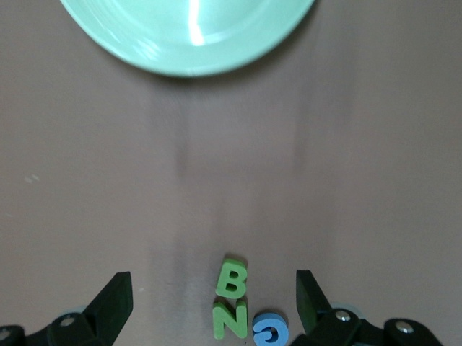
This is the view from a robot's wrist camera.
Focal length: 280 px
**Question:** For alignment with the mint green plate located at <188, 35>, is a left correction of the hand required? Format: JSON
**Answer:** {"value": true}

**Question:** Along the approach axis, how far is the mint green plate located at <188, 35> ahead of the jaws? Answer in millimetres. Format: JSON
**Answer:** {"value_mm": 66}

